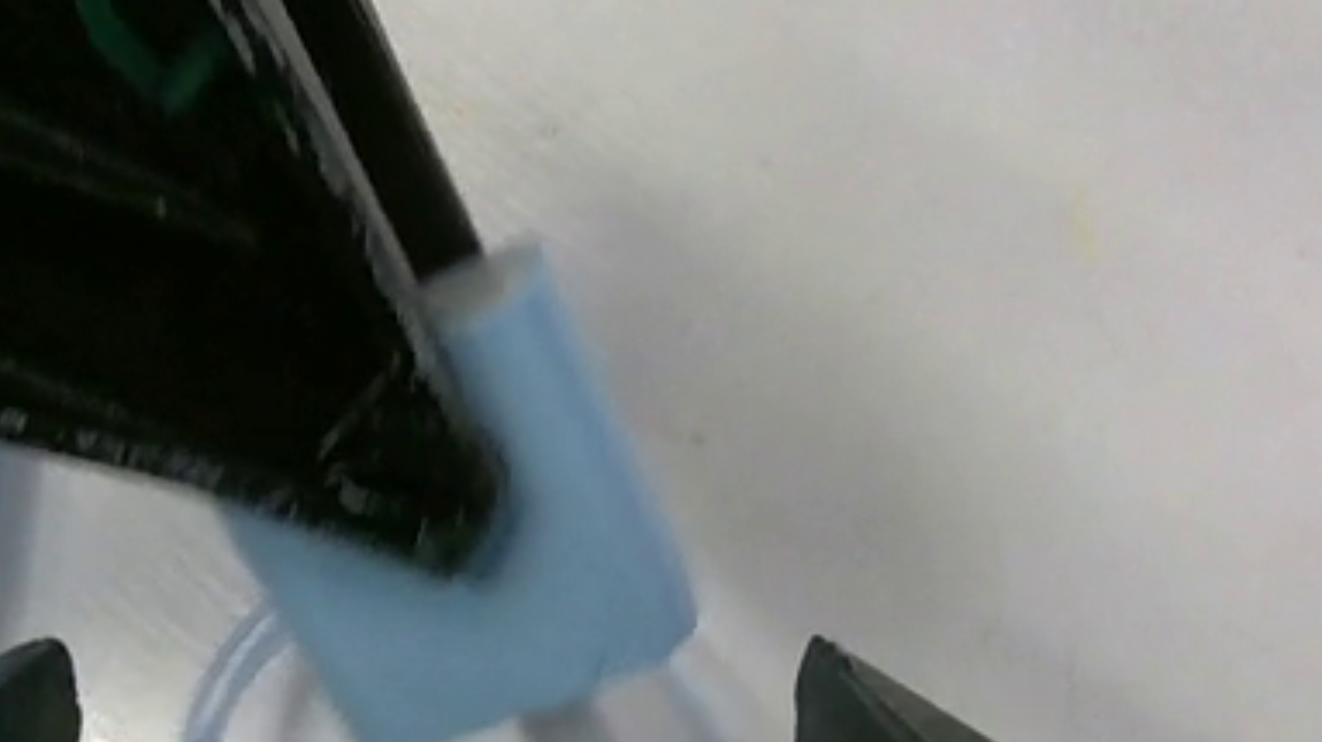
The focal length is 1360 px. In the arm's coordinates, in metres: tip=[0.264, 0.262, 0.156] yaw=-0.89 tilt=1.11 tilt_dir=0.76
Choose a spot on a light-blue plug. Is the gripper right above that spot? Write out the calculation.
Light-blue plug: at (574, 602)
Where the gripper would land: (427, 679)
Error right in the image ~ 0.018 m
Error up in the image ~ 0.006 m
Image right, in the arm's axes = (cos(yaw), sin(yaw)) = (cos(-0.89), sin(-0.89)) = (0.629, -0.777)
Image up, in the arm's axes = (-sin(yaw), cos(yaw)) = (0.777, 0.629)
Move = error right * image right + error up * image up = 0.018 * (0.629, -0.777) + 0.006 * (0.777, 0.629) = (0.016, -0.010) m
Goal = tip + move = (0.264, 0.262) + (0.016, -0.010) = (0.280, 0.252) m
Distance to move = sqrt(0.016**2 + (-0.010)**2) = 0.019 m
Lined up (within 0.02 m)? 0.019 < 0.02, so yes
